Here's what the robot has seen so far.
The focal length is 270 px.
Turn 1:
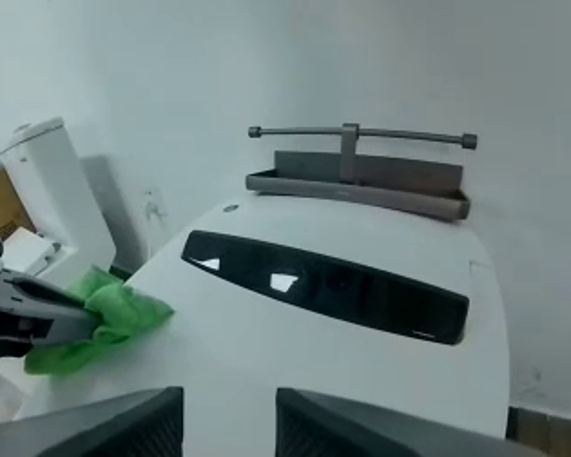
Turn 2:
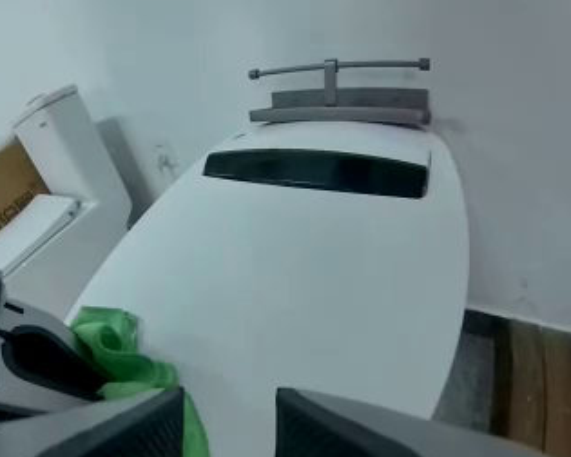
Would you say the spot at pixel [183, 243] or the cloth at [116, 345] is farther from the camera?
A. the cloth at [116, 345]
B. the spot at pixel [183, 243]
B. the spot at pixel [183, 243]
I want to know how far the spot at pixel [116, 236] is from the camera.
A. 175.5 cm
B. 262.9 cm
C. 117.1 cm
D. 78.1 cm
D. 78.1 cm
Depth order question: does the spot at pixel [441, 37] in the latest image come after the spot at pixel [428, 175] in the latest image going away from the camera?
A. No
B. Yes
B. Yes
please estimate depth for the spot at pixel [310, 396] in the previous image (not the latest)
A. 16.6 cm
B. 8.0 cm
B. 8.0 cm
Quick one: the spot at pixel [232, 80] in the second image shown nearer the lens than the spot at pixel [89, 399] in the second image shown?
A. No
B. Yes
A. No
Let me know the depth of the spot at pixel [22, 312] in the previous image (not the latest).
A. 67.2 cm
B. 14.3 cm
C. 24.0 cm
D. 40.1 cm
B. 14.3 cm
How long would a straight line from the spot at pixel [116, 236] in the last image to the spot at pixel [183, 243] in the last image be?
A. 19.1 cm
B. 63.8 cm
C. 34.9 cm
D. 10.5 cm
B. 63.8 cm
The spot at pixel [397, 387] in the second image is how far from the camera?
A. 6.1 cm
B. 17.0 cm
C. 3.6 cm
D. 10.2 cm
B. 17.0 cm
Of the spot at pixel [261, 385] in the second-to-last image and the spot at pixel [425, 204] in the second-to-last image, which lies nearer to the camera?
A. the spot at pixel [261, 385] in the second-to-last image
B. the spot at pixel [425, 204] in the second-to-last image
A. the spot at pixel [261, 385] in the second-to-last image
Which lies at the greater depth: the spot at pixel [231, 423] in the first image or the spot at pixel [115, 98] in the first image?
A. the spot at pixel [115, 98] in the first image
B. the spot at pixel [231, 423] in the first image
A. the spot at pixel [115, 98] in the first image
